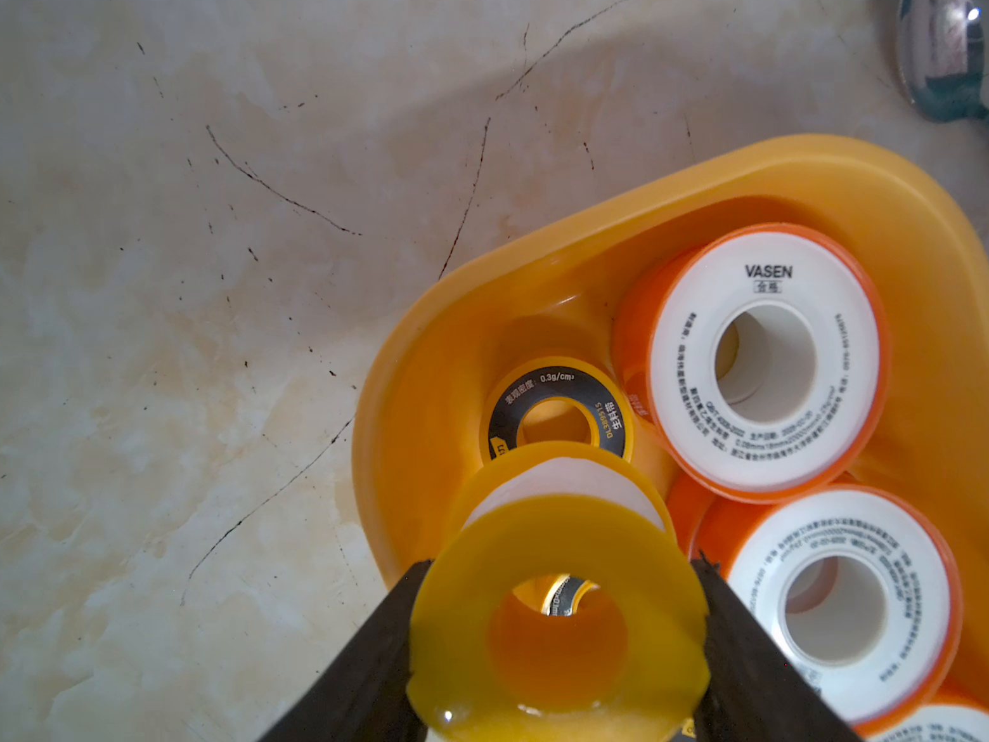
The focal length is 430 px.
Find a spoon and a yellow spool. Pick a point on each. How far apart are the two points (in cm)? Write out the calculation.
Spoon: at (941, 45), depth ≈ 15.0 cm
Yellow spool: at (598, 674), depth ≈ 7.5 cm
Difference in the image plane ≈ 20.1 cm
Depth difference = 15.0 − 7.5 = 7.5 cm
Straight-line distance = √(difference in the image plane² + depth difference²) = √(20.1² + 7.5²) = 21.5 cm
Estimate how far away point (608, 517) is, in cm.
7.0
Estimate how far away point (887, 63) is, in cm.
15.4
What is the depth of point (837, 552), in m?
0.119
